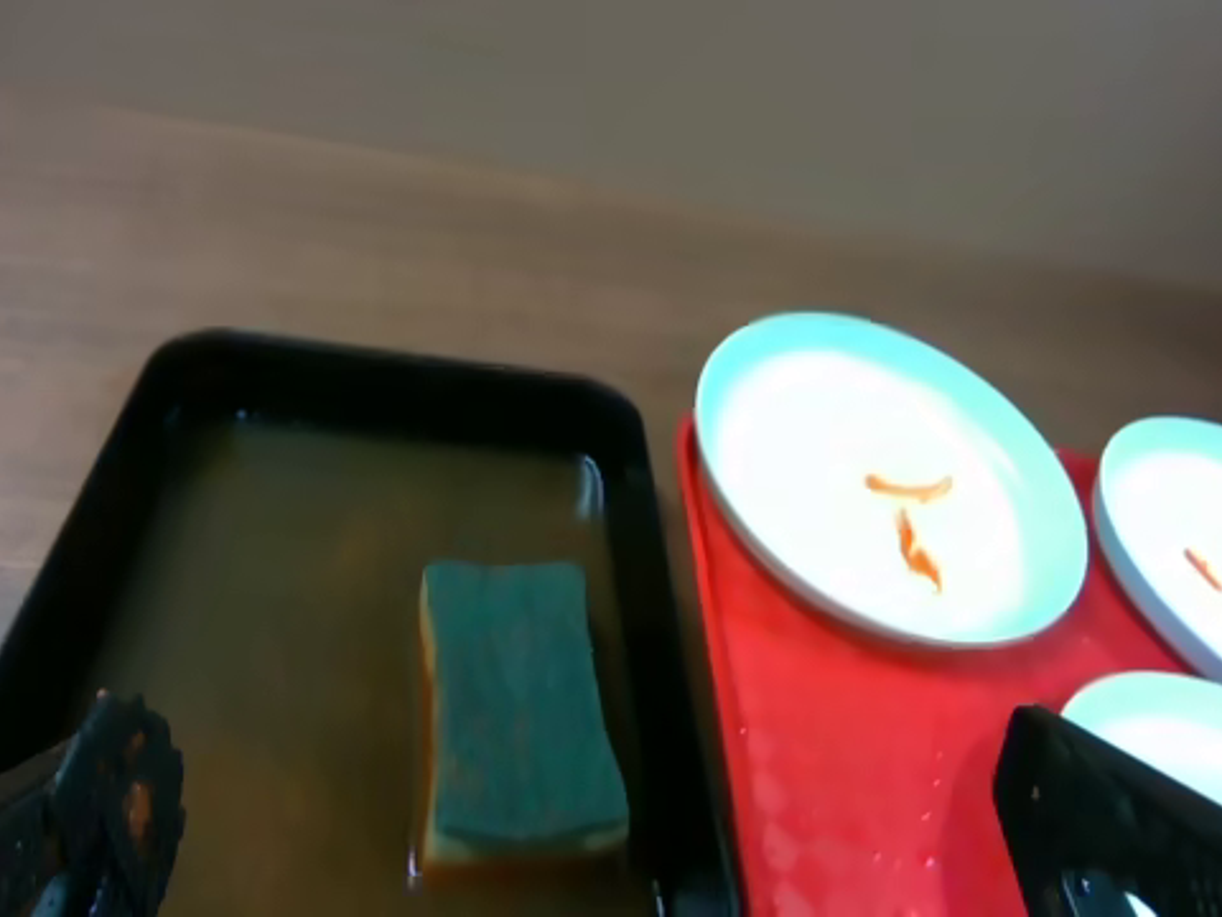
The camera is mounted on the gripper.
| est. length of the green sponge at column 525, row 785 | 9 centimetres |
